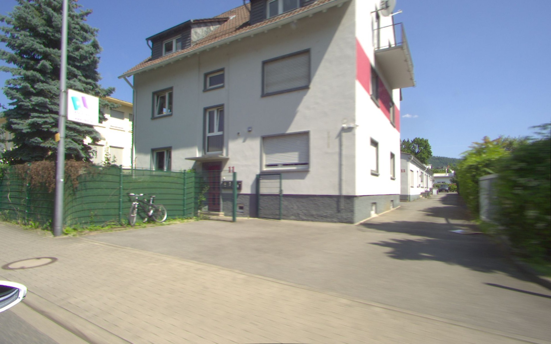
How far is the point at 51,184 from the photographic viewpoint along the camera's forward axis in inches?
314

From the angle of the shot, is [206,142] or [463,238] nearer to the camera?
[463,238]

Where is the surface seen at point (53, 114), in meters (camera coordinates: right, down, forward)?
(-10.40, -2.83, 13.16)

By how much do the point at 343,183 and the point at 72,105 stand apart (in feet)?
27.2

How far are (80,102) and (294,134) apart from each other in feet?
22.5

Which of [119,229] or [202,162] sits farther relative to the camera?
[202,162]

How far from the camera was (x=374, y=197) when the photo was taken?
11.8m

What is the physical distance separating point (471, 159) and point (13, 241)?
625 inches

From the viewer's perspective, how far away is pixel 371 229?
864cm

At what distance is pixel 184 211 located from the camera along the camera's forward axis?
11048 millimetres

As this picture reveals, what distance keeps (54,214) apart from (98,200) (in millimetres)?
1134

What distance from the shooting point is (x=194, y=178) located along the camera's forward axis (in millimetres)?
11409

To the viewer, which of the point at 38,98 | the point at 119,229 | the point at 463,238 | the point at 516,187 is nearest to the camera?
the point at 516,187

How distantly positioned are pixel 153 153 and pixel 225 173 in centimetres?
538

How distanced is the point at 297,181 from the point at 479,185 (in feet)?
24.6

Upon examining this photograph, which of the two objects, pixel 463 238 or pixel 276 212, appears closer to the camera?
pixel 463 238

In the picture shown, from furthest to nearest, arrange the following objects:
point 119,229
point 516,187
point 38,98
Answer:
point 38,98, point 119,229, point 516,187

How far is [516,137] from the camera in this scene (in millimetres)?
27037

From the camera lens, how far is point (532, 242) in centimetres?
488

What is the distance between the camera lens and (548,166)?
474cm

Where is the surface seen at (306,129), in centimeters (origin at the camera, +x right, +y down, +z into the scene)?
(114, -173, 1060)

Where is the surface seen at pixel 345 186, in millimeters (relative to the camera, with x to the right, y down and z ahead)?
(2404, 319, 9745)

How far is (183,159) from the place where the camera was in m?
14.1
